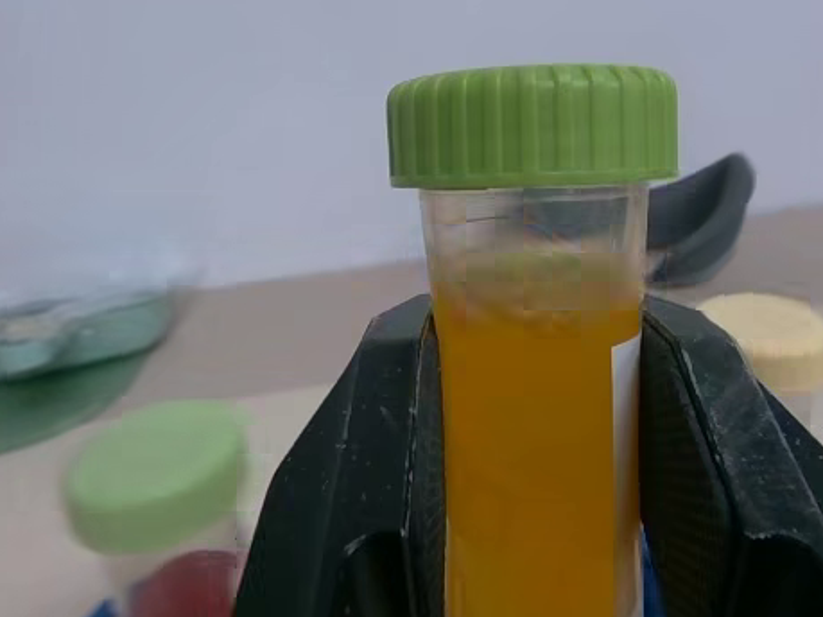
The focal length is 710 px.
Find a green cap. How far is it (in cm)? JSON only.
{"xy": [535, 126], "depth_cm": 6.8}
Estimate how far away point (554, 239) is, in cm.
7.2
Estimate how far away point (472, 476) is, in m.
0.079
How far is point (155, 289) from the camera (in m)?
0.518
